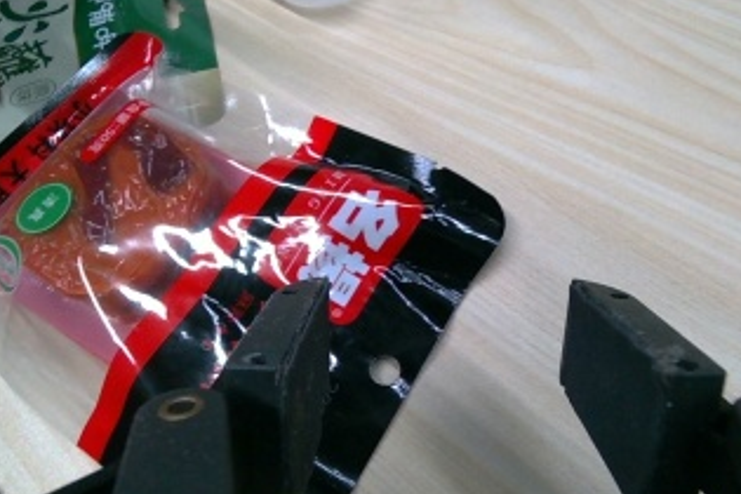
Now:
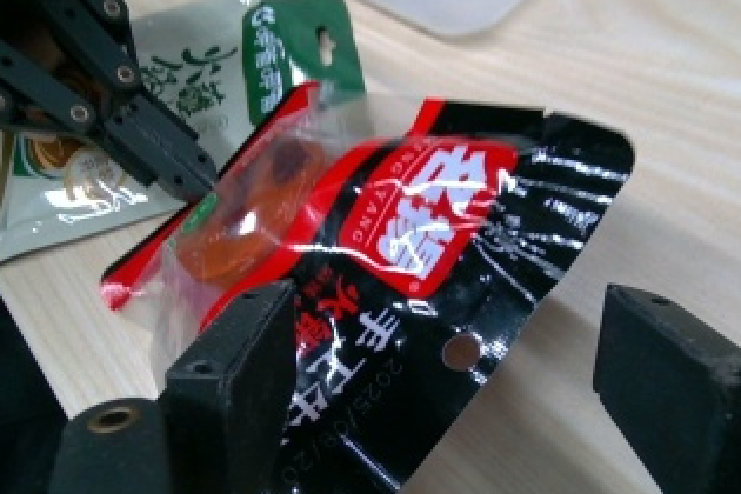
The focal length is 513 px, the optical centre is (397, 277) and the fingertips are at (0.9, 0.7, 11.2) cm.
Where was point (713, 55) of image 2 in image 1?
[555, 45]
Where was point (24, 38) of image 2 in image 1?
out of view
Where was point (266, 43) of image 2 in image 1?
[103, 0]
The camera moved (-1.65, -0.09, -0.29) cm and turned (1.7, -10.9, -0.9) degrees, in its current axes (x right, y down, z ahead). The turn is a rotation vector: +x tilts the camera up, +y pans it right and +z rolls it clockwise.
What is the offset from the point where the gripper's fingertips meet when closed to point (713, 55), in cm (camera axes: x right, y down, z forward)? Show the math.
In image 1: (555, 45)
Lens distortion: small
With the camera's turn undone = (555, 45) rotated by (-1.7, 10.9, 0.9) degrees = (671, 48)
Disparity in x = 671 - 713 = -42 px
Pixels from centre = 671 - 397 = 274 px
Depth = (focal length × move right - pixels from centre × move ahead) / disparity = (513 × (-1.65) - 274 × (-0.29)) / (-42) = (-846.45 - (-79.46)) / (-42) = -766.99 / (-42) = 18.3 cm
Right of the camera ≈ 11.5 cm
Down from the camera ≈ -8.0 cm
From the fingertips = (right, down, depth) - fingertips = (11.5, -8.0, 18.3) - (0.9, 0.7, 11.2) = (10.6, -8.7, 7.1) cm
Between the fingers? no
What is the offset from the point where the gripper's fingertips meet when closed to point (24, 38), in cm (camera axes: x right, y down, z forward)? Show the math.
In image 1: out of view, so can't triangulate
Depth ≈ 17.7 cm
Right of the camera = (x - centre x) × depth / focal length = (24 - 397) × 17.7 / 513 = -12.9 cm
Down from the camera = (y - centre y) × depth / focal length = (38 - 277) × 17.7 / 513 = -8.2 cm
From the fingertips = (right, down, depth) - fingertips = (-12.9, -8.2, 17.7) - (0.9, 0.7, 11.2) = (-13.8, -8.9, 6.5) cm
Between the fingers? no
